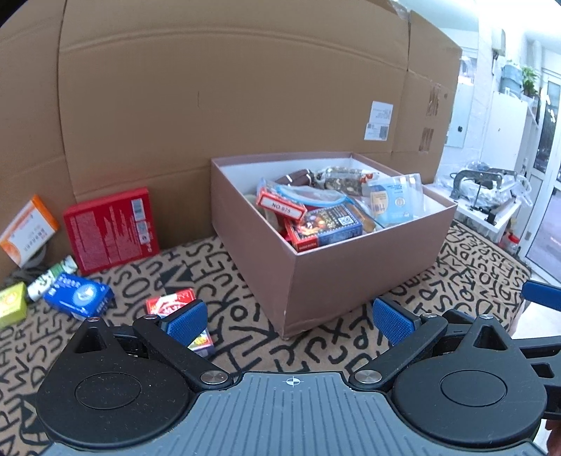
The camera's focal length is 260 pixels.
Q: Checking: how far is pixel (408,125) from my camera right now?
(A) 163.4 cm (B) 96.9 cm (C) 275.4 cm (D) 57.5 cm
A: (D)
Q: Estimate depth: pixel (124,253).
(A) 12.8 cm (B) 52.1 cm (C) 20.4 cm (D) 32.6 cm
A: (D)
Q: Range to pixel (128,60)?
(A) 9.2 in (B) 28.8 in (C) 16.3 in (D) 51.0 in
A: (A)
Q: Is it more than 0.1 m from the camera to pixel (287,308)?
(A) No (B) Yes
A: (B)
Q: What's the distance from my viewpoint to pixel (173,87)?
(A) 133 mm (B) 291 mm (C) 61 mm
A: (B)
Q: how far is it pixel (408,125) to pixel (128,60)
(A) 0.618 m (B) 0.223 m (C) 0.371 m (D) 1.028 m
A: (A)
